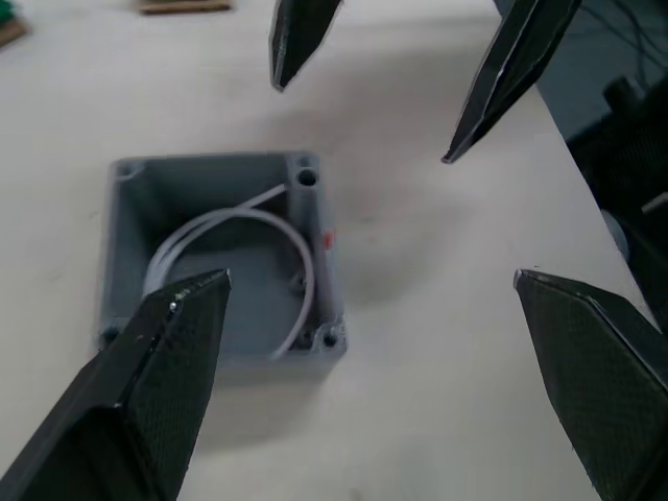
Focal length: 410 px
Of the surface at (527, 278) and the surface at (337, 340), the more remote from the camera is the surface at (337, 340).
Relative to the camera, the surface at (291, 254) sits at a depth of 17.3 centimetres.
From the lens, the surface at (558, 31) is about 12.4 centimetres away.
